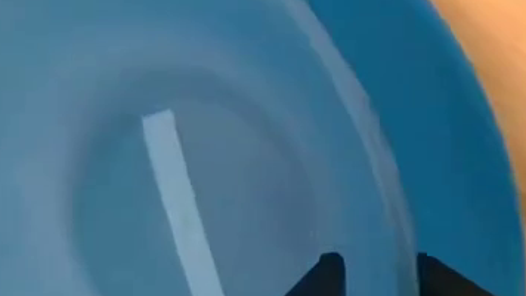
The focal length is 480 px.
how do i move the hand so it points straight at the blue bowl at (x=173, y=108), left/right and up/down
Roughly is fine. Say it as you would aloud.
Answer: left by six centimetres, up by three centimetres
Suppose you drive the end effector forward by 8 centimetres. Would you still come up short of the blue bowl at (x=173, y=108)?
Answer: no
